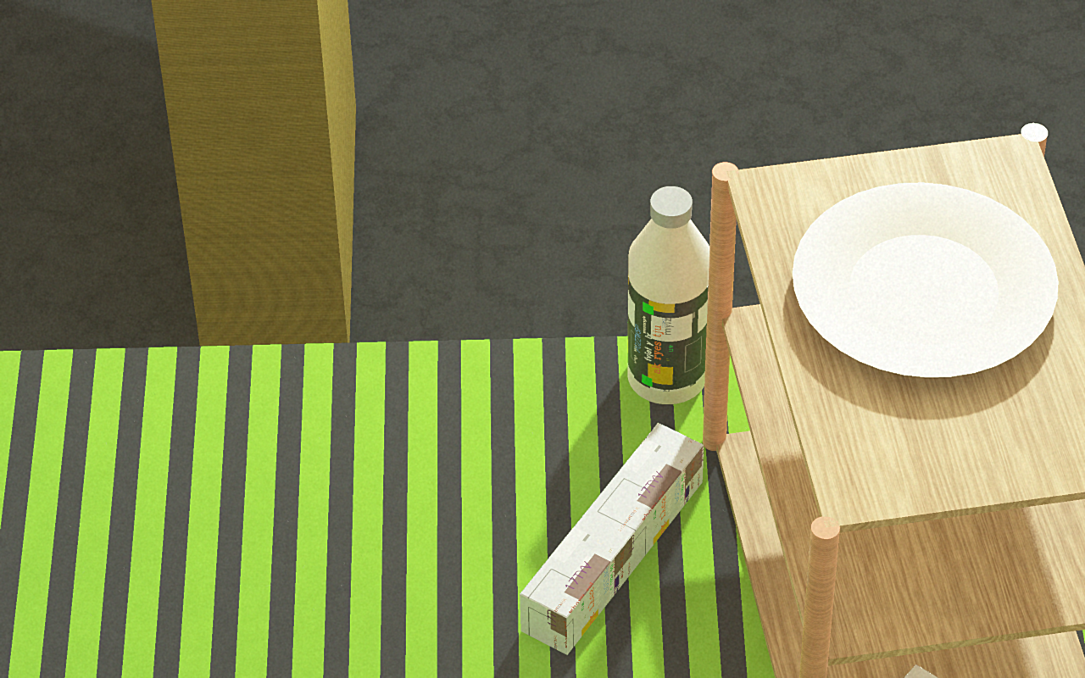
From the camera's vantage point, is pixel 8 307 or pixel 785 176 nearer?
pixel 785 176

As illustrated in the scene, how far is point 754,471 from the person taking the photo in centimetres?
239.3

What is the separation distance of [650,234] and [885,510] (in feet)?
1.325

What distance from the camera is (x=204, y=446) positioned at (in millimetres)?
2426

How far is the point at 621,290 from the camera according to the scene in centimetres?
360.4

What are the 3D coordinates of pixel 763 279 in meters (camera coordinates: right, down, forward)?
(0.147, -0.040, 2.139)

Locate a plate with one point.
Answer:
(925, 280)

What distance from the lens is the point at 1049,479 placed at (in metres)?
2.022

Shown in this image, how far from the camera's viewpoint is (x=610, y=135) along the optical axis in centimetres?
376.7

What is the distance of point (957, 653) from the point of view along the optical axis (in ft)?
7.482

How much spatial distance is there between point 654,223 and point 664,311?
73mm

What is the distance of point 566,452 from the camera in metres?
2.418

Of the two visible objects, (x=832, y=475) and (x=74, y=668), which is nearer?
(x=832, y=475)

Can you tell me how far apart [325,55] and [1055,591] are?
1.326 meters

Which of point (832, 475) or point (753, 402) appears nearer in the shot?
point (832, 475)

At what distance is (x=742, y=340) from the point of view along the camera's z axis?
2.292 meters

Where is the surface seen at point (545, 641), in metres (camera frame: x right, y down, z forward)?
(0.002, 0.216, 2.297)

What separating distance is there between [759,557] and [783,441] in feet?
0.465
